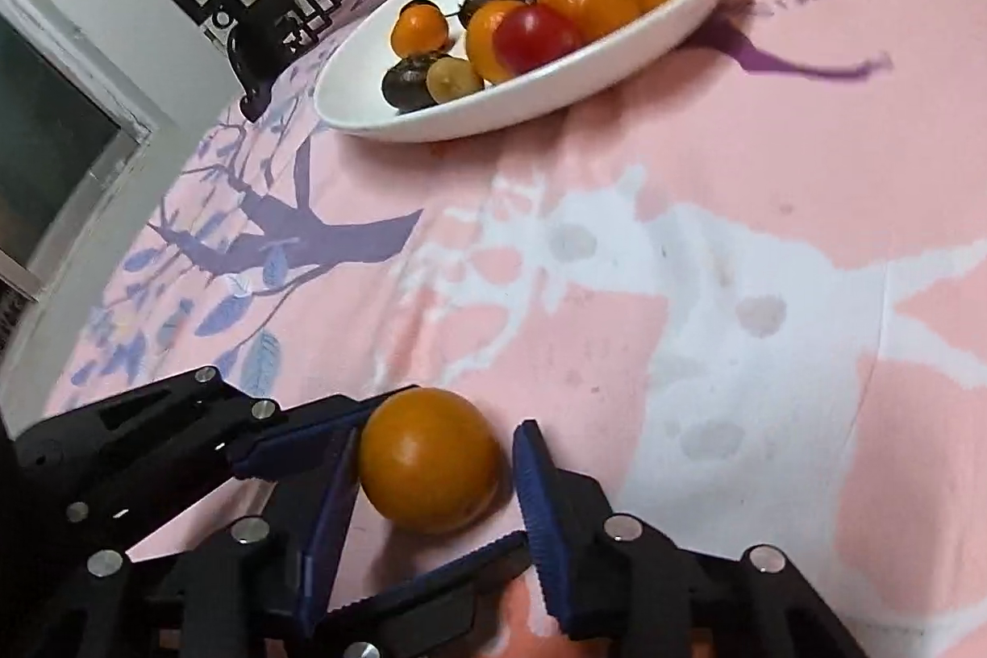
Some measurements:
<question>Which way along the image's horizontal axis does the orange near (432,458) need to go to meet the bowl near (602,58)? Reply with left or right.</question>
<answer>right</answer>
<question>Regarding the picture, is the orange near (432,458) down or up from the bowl near (602,58)?</question>
<answer>down</answer>
<question>From this view, does the orange near (432,458) appear narrower than 2 cm?</question>
<answer>No</answer>
